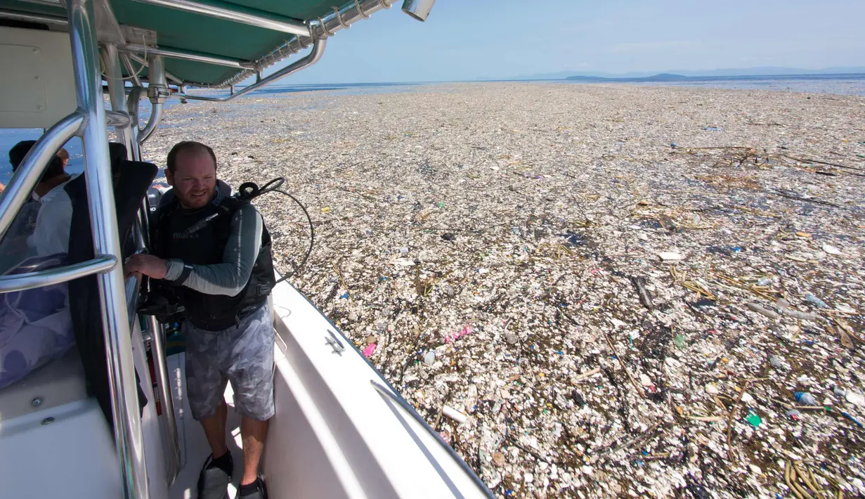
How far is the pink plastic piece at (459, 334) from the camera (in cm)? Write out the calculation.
Opposite edges: (444, 341), (471, 327)
True size: about 22.5 cm
Apparent size = sqrt((471 - 444)^2 + (341 - 327)^2) = 30 px
Focal length: about 400 px
Depth = focal length * true size / apparent size = 400 * 22.5 / 30 = 300.0 cm
